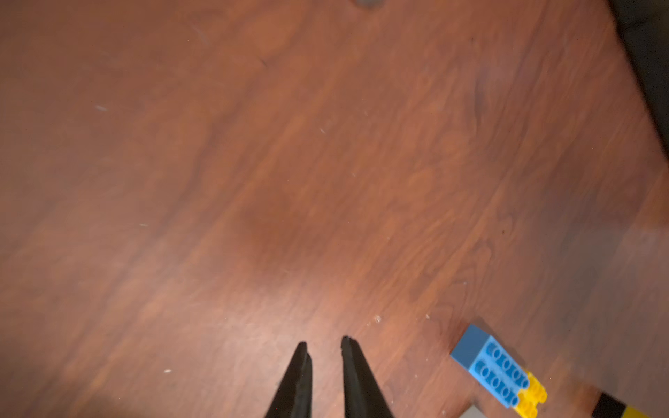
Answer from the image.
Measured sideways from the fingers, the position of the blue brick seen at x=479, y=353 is 11.3 centimeters to the right.
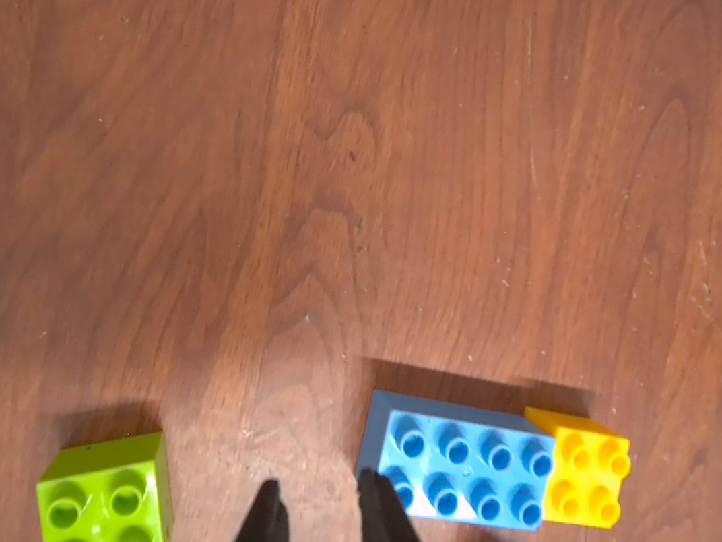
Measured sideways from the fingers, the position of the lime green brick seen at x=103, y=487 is 6.5 centimeters to the left.
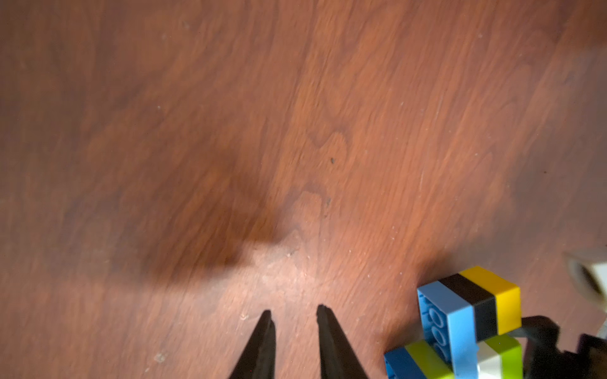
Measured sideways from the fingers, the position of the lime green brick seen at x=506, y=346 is 14.8 centimeters to the right.
